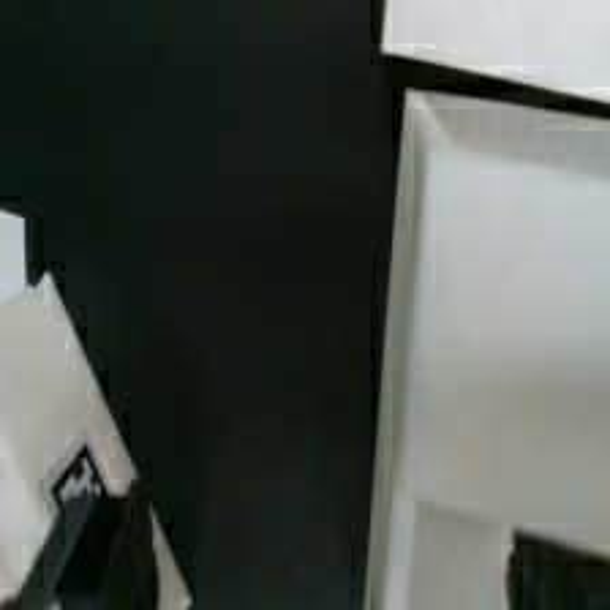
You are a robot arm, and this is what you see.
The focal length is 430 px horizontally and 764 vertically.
Pixel (88, 472) lies at roughly 17.4 centimeters from the camera.
Pixel (170, 50) appears at a camera distance of 16.1 centimeters.
Measured point to point, pixel (322, 151) and pixel (314, 516) are 8.6 centimeters apart.
Of pixel (314, 516) and pixel (322, 151), the one in front from the camera's view is pixel (322, 151).
Pixel (377, 39) and pixel (235, 494) differ in depth, and the closer of them is pixel (377, 39).
The estimated depth of pixel (262, 104) from the camera is 15.8 centimeters.
